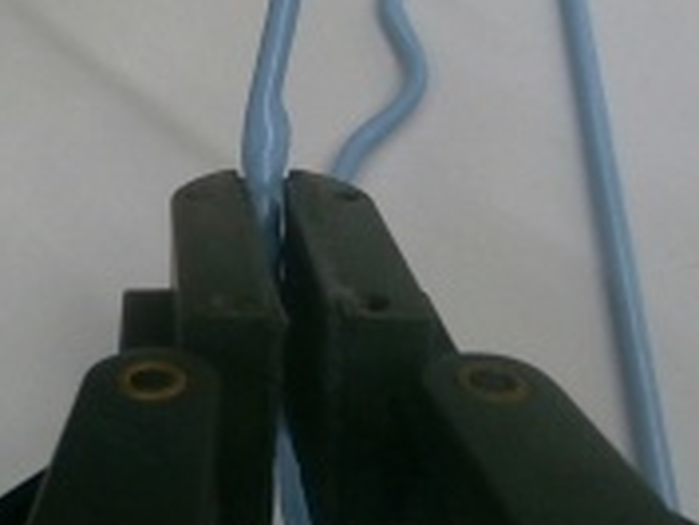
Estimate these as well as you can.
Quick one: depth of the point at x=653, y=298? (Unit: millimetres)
Its depth is about 173 mm.
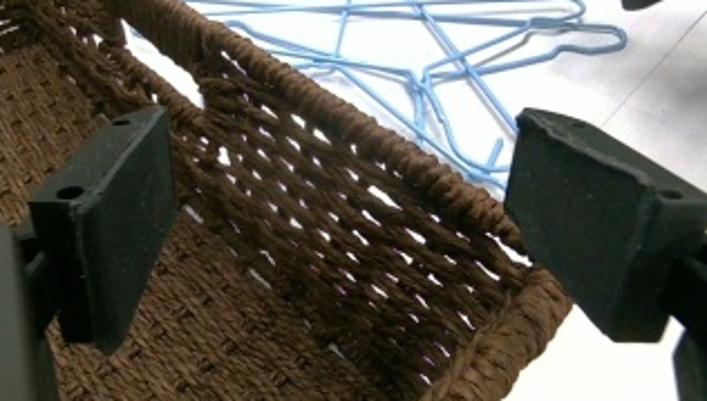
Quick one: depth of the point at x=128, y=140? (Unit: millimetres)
Its depth is about 87 mm.
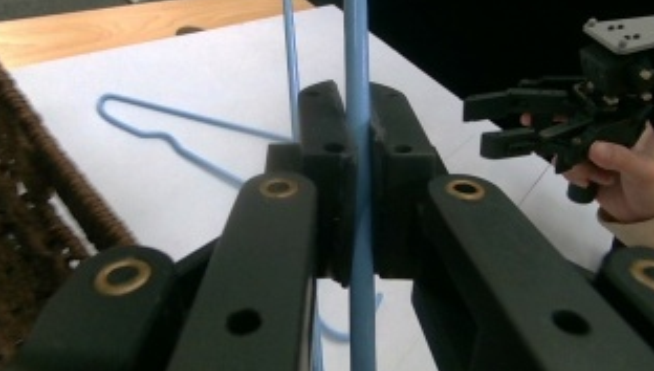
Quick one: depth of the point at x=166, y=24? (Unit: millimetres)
Its depth is about 539 mm.
